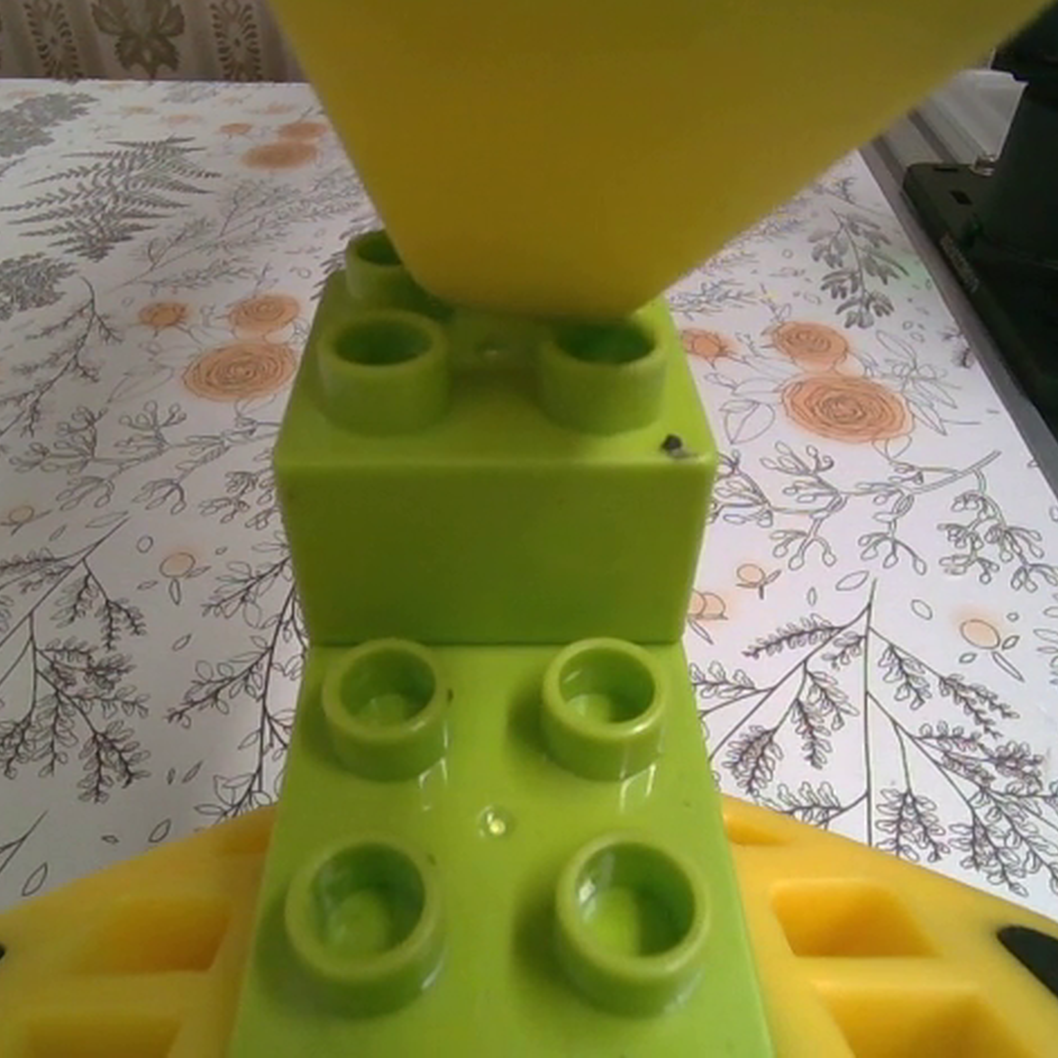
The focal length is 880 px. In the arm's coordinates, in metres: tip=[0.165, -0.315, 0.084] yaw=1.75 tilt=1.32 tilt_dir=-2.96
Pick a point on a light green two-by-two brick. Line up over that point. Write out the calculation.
Light green two-by-two brick: at (495, 463)
Where the gripper would land: (496, 840)
Error right in the image ≈ 0.002 m
Error up in the image ≈ 0.000 m
Image right, in the arm's axes = (cos(yaw), sin(yaw)) = (cos(1.75), sin(1.75)) = (-0.178, 0.984)
Image up, in the arm's axes = (-sin(yaw), cos(yaw)) = (-0.984, -0.178)
Move = error right × image right + error up × image up = 0.002 × (-0.178, 0.984) + 0.000 × (-0.984, -0.178) = (0.000, 0.002) m
Target = tip + move = (0.165, -0.315) + (0.000, 0.002) = (0.165, -0.313) m
Distance to move = √(0.000² + 0.002²) = 0.002 m
Lined up before moving (within 0.02 m)? 0.002 < 0.02, so yes
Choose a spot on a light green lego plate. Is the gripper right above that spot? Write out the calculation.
Light green lego plate: at (481, 845)
Where the gripper would land: (496, 840)
Error right in the image ≈ 0.000 m
Error up in the image ≈ -0.019 m
Image right, in the arm's axes = (cos(yaw), sin(yaw)) = (cos(1.75), sin(1.75)) = (-0.178, 0.984)
Image up, in the arm's axes = (-sin(yaw), cos(yaw)) = (-0.984, -0.178)
Move = error right × image right + error up × image up = 0.000 × (-0.178, 0.984) + (-0.019) × (-0.984, -0.178) = (0.019, 0.003) m
Target = tip + move = (0.165, -0.315) + (0.019, 0.003) = (0.184, -0.312) m
Distance to move = √(0.019² + 0.003²) = 0.019 m
Lined up (within 0.02 m)? 0.019 < 0.02, so yes
